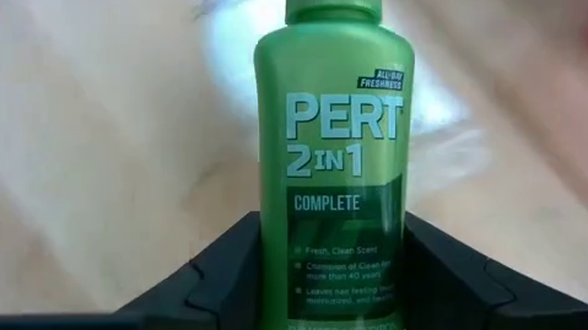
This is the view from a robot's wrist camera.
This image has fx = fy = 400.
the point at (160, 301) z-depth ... 6.1cm
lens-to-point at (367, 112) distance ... 7.9cm
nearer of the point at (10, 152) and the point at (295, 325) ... The point at (295, 325)
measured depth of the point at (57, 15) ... 15.9cm
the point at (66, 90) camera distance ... 15.5cm
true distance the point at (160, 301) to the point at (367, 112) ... 5.0cm
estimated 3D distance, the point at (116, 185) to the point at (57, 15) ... 7.3cm
